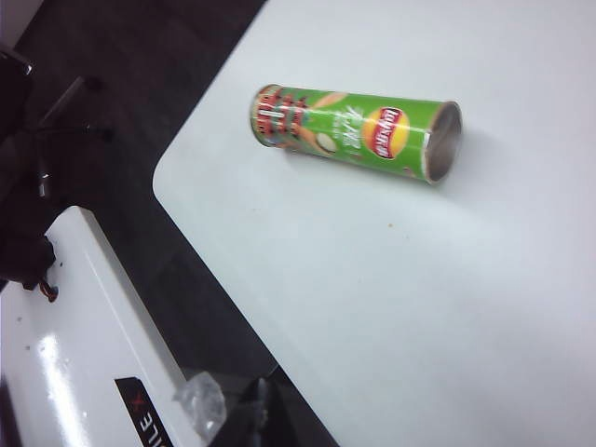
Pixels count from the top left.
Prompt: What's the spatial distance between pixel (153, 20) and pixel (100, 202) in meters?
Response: The distance of pixel (153, 20) from pixel (100, 202) is about 0.95 m.

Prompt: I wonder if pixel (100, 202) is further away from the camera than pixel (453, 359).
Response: Yes

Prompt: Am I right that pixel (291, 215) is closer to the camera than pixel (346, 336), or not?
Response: No

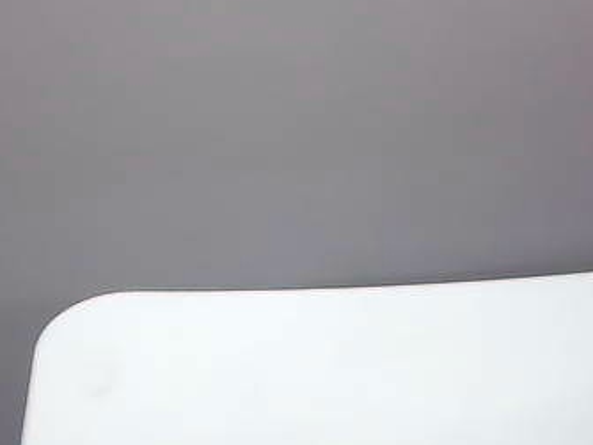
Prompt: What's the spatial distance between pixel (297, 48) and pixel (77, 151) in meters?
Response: The distance of pixel (297, 48) from pixel (77, 151) is about 0.24 m.

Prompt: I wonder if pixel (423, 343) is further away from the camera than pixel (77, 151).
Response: No

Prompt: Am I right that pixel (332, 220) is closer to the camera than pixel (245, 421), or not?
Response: No

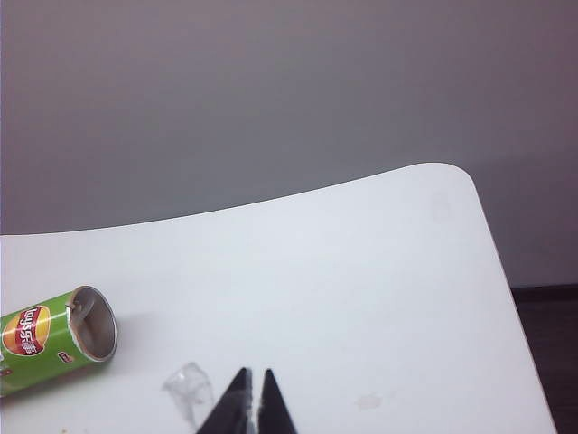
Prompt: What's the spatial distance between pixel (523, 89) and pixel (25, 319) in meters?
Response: The distance of pixel (523, 89) from pixel (25, 319) is about 0.75 m.

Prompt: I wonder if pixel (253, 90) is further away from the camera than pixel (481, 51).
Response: Yes

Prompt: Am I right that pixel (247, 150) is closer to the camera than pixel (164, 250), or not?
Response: No

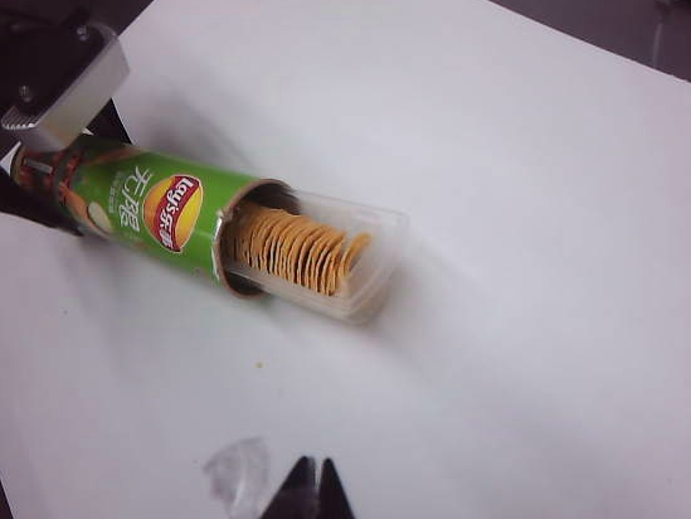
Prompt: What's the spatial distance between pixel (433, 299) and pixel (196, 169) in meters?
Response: The distance of pixel (433, 299) from pixel (196, 169) is about 0.15 m.

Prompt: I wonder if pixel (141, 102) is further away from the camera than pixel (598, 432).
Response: Yes

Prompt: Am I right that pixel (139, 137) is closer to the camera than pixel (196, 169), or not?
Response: No

